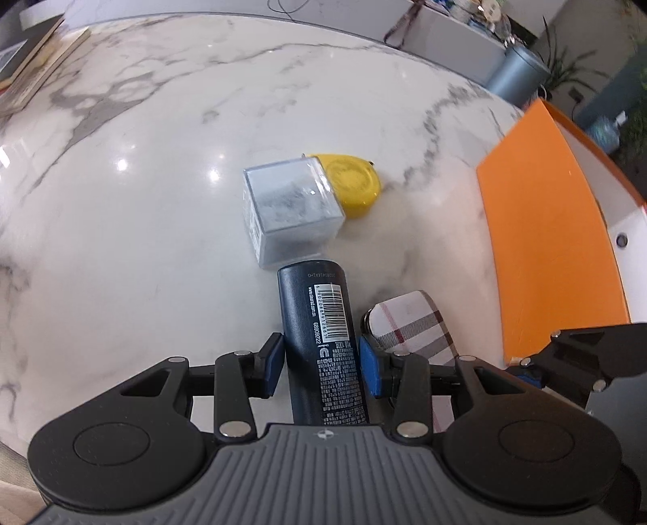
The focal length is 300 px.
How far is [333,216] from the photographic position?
0.523ft

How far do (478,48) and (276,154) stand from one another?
1692mm

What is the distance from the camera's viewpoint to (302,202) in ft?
0.520

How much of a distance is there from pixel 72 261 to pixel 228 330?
125mm

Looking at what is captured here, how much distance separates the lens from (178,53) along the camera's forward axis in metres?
0.259

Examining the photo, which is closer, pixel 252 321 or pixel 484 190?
pixel 252 321

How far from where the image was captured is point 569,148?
0.156 metres

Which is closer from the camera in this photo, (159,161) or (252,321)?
(252,321)

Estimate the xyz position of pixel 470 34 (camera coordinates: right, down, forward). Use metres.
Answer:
(0.764, -1.244, 1.082)

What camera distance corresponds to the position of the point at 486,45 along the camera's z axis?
111.5 centimetres

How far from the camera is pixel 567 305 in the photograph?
5.98 inches

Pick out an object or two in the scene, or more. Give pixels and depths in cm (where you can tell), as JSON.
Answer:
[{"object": "orange box", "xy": [542, 242], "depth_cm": 18.4}, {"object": "marble table", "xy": [141, 181], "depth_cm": 18.8}, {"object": "dark blue can", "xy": [319, 335], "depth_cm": 13.9}, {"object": "clear box", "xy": [289, 208]}]

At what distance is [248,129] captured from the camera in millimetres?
229

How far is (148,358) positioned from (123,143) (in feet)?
0.584

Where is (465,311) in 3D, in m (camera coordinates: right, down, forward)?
(0.107, 0.031, 0.212)

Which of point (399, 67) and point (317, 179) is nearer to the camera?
point (317, 179)

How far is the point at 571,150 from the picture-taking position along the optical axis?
0.509 feet

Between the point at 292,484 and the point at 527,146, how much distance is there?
28.5cm
